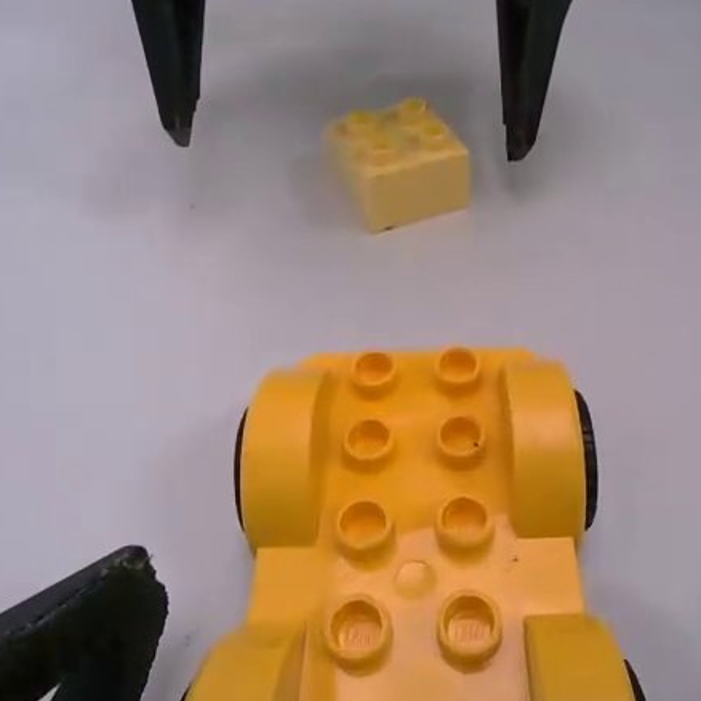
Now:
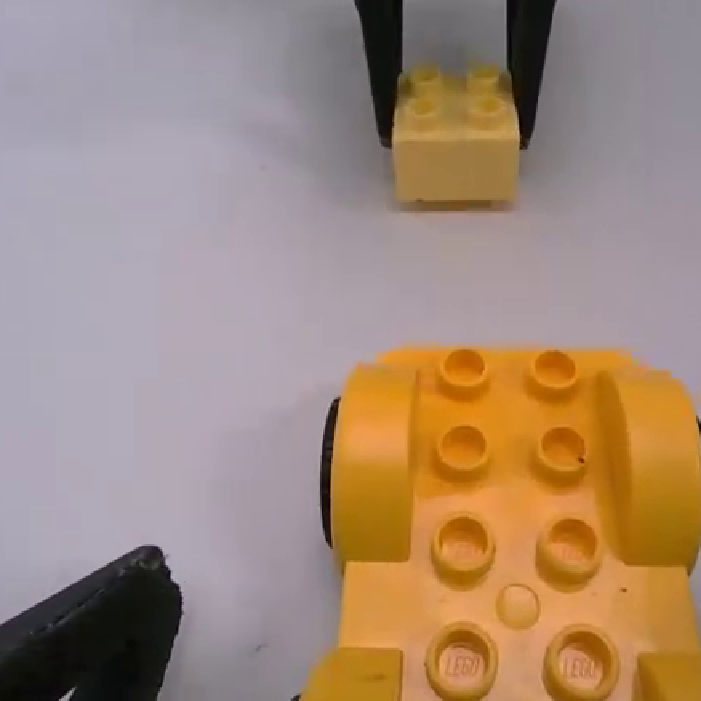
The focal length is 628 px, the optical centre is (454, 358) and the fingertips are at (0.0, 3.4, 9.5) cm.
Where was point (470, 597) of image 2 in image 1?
[372, 574]
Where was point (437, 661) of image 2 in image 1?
[337, 632]
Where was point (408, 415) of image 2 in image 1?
[313, 412]
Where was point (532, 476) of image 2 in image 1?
[432, 462]
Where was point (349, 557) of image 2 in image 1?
[260, 544]
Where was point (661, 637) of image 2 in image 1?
[547, 600]
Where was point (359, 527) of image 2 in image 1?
[266, 516]
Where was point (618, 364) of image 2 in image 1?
[520, 358]
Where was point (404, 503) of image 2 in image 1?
[308, 492]
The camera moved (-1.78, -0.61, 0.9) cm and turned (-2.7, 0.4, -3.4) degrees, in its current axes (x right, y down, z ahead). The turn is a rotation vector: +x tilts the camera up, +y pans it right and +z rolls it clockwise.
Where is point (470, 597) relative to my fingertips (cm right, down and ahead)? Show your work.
Match in image 1: (372, 574)
Lens distortion: small
Corrected for the turn = (372, 574) rotated by (2.7, -0.4, 3.4) degrees = (357, 536)
Parallax in x = 357 - 470 = -113 px
Pixels from centre = 357 - 454 = -97 px
Depth = (focal length × move right - pixels from centre × move ahead) / parallax = (628 × (-1.78) - (-97) × 0.9) / (-113) = (-1117.84 - (-87.3)) / (-113) = -1030.54 / (-113) = 9.1 cm
Right of the camera = (x - centre x) × depth / focal length = (470 - 454) × 9.1 / 628 = 0.2 cm
Down from the camera = (y - centre y) × depth / focal length = (597 - 358) × 9.1 / 628 = 3.5 cm
From the fingertips = (right, down, depth) - fingertips = (0.2, 3.5, 9.1) - (0.0, 3.4, 9.5) = (0.2, 0.1, -0.4) cm
If I closed now, would that point be between the fingertips? yes
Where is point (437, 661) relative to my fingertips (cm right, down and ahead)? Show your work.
Match in image 1: (337, 632)
Lens distortion: small
Corrected for the turn = (337, 632) rotated by (2.7, -0.4, 3.4) degrees = (320, 590)
Parallax in x = 320 - 437 = -117 px
Pixels from centre = 320 - 454 = -134 px
Depth = (focal length × move right - pixels from centre × move ahead) / parallax = (628 × (-1.78) - (-134) × 0.9) / (-117) = (-1117.84 - (-120.6)) / (-117) = -997.24 / (-117) = 8.5 cm
Right of the camera = (x - centre x) × depth / focal length = (437 - 454) × 8.5 / 628 = -0.2 cm
Down from the camera = (y - centre y) × depth / focal length = (661 - 358) × 8.5 / 628 = 4.1 cm
From the fingertips = (right, down, depth) - fingertips = (-0.2, 4.1, 8.5) - (0.0, 3.4, 9.5) = (-0.2, 0.7, -1.0) cm
If I closed now, would that point be between the fingertips? yes
